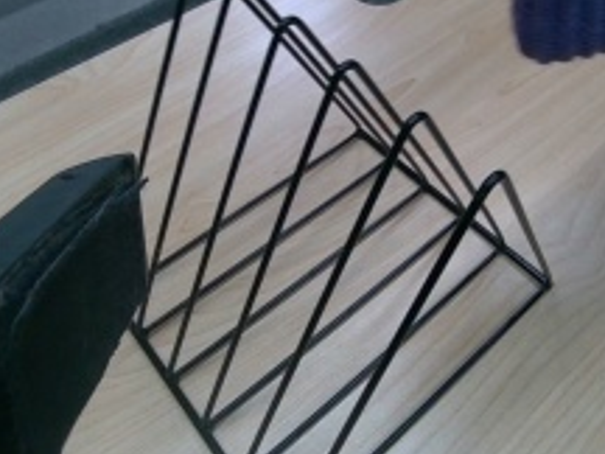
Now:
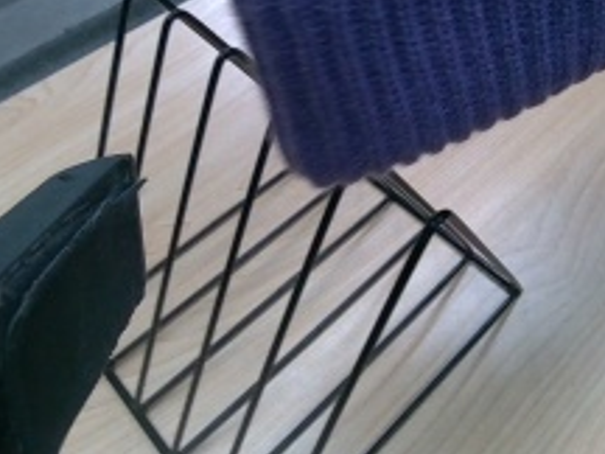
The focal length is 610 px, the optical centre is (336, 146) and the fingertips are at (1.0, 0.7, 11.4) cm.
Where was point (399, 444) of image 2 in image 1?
[425, 426]
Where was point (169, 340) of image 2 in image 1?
[206, 312]
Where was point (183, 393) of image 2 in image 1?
[217, 363]
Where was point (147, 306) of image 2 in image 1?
[186, 277]
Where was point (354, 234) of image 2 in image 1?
[389, 219]
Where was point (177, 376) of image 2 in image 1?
[213, 346]
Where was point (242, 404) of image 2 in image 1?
[276, 376]
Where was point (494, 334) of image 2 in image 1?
[523, 325]
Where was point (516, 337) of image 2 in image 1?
[546, 329]
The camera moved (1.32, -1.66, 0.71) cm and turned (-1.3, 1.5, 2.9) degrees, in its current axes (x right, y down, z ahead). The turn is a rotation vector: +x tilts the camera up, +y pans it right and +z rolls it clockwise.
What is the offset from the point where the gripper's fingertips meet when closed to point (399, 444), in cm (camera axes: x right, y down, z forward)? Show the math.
In image 1: (425, 426)
Lens distortion: small
Without the rotation = (425, 426) rotated by (1.3, -1.5, -2.9) degrees = (421, 404)
Parallax in y = 404 − 444 = -40 px
Pixels from centre = 404 − 146 = 258 px
Depth = (focal length × move down − pixels from centre × move ahead) / parallax = (610 × (-1.66) − 258 × 0.71) / (-40) = (-1012.6 − 183.18) / (-40) = -1195.78 / (-40) = 29.9 cm
Right of the camera = (x − centre x) × depth / focal length = (399 − 336) × 29.9 / 610 = 3.1 cm
Down from the camera = (y − centre y) × depth / focal length = (444 − 146) × 29.9 / 610 = 14.6 cm
From the fingertips = (right, down, depth) − fingertips = (3.1, 14.6, 29.9) − (1.0, 0.7, 11.4) = (2.1, 13.9, 18.5) cm
Is that point where the fingertips would close? no
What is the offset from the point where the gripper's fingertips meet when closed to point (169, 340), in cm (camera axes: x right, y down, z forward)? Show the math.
In image 1: (206, 312)
Lens distortion: small
Without the rotation = (206, 312) rotated by (1.3, -1.5, -2.9) degrees = (198, 305)
Parallax in y = 305 − 340 = -35 px
Pixels from centre = 305 − 146 = 159 px
Depth = (focal length × move down − pixels from centre × move ahead) / parallax = (610 × (-1.66) − 159 × 0.71) / (-35) = (-1012.6 − 112.89) / (-35) = -1125.49 / (-35) = 32.2 cm
Right of the camera = (x − centre x) × depth / focal length = (169 − 336) × 32.2 / 610 = -8.8 cm
Down from the camera = (y − centre y) × depth / focal length = (340 − 146) × 32.2 / 610 = 10.2 cm
From the fingertips = (right, down, depth) − fingertips = (-8.8, 10.2, 32.2) − (1.0, 0.7, 11.4) = (-9.8, 9.5, 20.8) cm
Is that point where the fingertips would close? no
